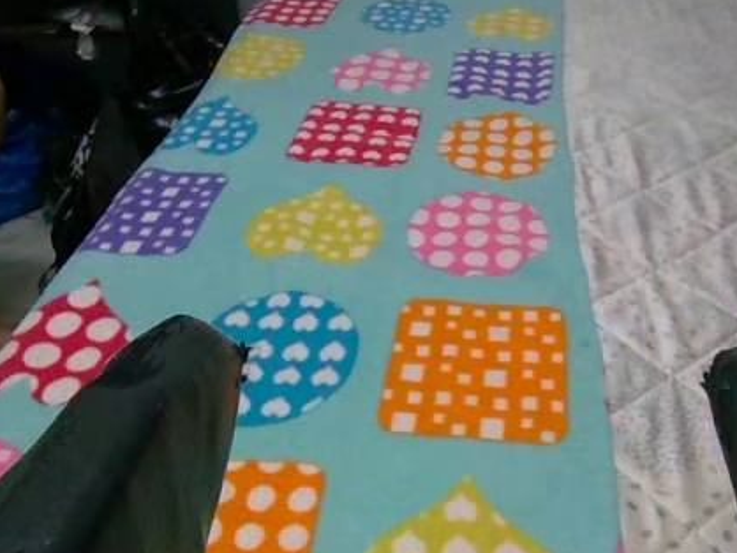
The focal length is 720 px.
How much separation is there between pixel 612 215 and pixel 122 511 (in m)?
0.693

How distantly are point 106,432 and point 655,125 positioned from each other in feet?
2.839

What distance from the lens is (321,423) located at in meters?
0.514

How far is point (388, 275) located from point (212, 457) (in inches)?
21.61

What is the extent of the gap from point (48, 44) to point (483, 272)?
83.2 cm

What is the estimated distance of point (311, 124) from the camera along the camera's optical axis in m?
0.848

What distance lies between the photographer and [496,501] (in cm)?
45.5

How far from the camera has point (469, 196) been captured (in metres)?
0.729

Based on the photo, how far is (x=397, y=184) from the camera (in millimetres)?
750

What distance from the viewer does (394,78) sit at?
36.72 inches

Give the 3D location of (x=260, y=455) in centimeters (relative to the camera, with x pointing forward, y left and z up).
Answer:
(49.6, 7.4, -12.4)

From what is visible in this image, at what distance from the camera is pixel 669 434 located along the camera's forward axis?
1.622 feet

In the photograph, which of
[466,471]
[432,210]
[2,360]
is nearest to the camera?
[466,471]

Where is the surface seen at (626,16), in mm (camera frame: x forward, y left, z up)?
(1087, -389, 389)

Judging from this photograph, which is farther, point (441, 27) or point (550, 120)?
point (441, 27)

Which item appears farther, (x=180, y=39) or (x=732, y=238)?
(x=180, y=39)

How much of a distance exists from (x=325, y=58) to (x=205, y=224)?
370 millimetres

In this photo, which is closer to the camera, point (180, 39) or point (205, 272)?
point (205, 272)

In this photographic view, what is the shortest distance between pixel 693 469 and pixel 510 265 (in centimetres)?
24.1

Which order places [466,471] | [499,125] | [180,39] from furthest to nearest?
[180,39], [499,125], [466,471]

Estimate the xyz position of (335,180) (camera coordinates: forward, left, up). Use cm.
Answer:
(75.7, 3.2, 9.7)

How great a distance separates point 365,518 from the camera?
45.1 cm

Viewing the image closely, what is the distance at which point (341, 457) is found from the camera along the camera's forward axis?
1.609 feet
